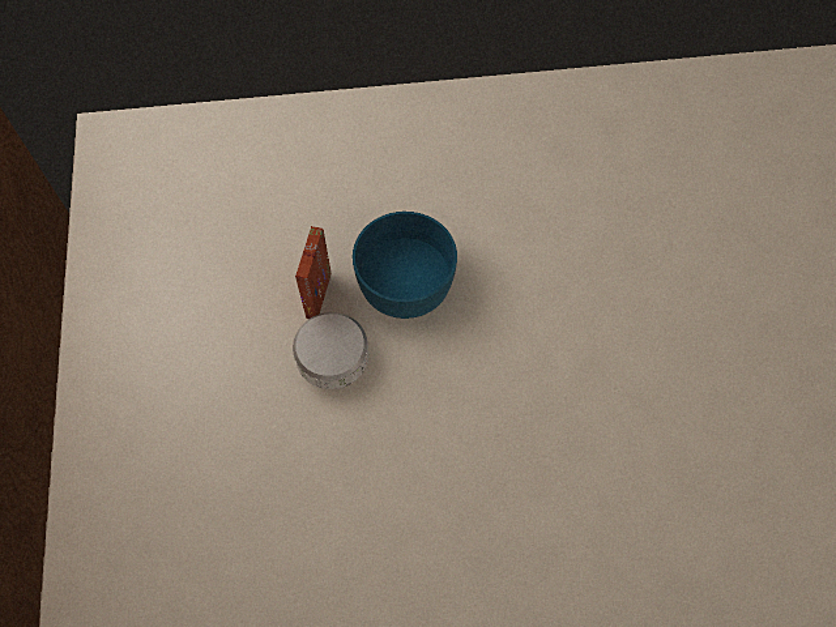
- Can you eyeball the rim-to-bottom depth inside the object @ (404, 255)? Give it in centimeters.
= 4.9
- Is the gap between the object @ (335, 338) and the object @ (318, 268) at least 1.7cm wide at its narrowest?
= nope
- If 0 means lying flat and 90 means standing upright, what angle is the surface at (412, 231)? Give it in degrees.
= 82
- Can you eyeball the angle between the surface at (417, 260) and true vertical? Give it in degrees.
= 90
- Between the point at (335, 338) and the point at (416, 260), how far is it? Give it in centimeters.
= 15.4
